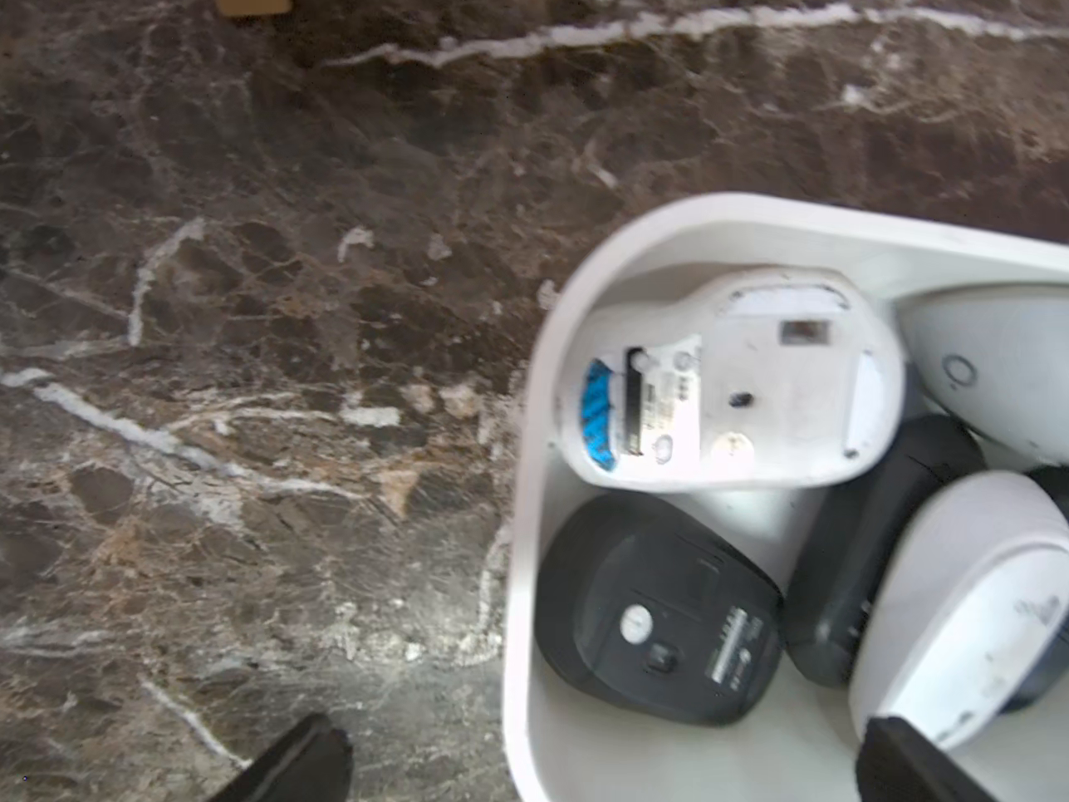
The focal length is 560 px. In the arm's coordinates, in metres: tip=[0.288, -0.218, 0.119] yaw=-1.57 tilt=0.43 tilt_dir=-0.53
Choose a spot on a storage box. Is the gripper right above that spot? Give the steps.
Storage box: pixel (729, 798)
Spot straight below the gripper: (550, 593)
Gap right in the picture: about 0.049 m
Gap up in the picture: about -0.056 m
Picture right, in the arm's axes = (cos(yaw), sin(yaw)) = (cos(-1.57), sin(-1.57)) = (0.001, -1.000)
Picture up, in the arm's axes = (-sin(yaw), cos(yaw)) = (1.000, 0.001)
Move = gap right * picture right + gap up * picture up = 0.049 * (0.001, -1.000) + (-0.056) * (1.000, 0.001) = (-0.056, -0.049) m
Goal = tip + move = (0.288, -0.218) + (-0.056, -0.049) = (0.232, -0.267) m
Length of the move = sqrt((-0.056)^2 + (-0.049)^2) = 0.074 m
Lined up (within 0.02 m)? 0.074 >= 0.02, so no
